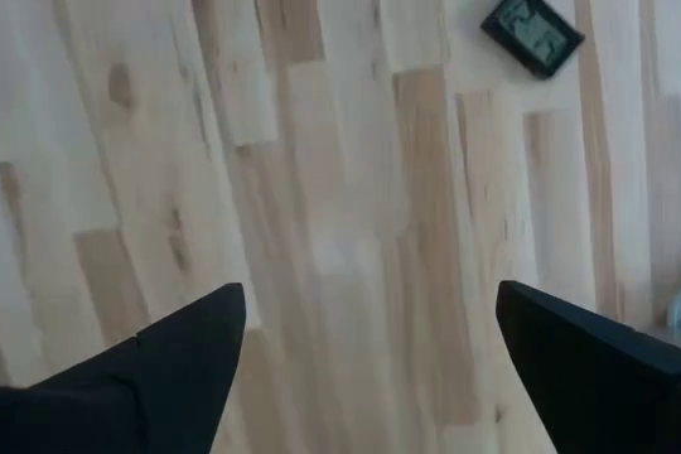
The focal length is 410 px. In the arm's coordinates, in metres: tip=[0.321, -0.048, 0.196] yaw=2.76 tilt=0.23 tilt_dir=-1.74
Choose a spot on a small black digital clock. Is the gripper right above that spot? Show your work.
Small black digital clock: at (525, 25)
Going straight down, the gripper lands at: (369, 216)
Offset right in the image ≈ 0.103 m
Offset up in the image ≈ 0.134 m
Image right, in the arm's axes = (cos(yaw), sin(yaw)) = (cos(2.76), sin(2.76)) = (-0.928, 0.372)
Image up, in the arm's axes = (-sin(yaw), cos(yaw)) = (-0.372, -0.928)
Move = offset right × image right + offset up × image up = 0.103 × (-0.928, 0.372) + 0.134 × (-0.372, -0.928) = (-0.145, -0.086) m
Goal = tip + move = (0.321, -0.048) + (-0.145, -0.086) = (0.176, -0.134) m
Distance to move = √((-0.145)² + (-0.086)²) = 0.169 m
Lined up (within 0.02 m)? 0.169 ≥ 0.02, so no
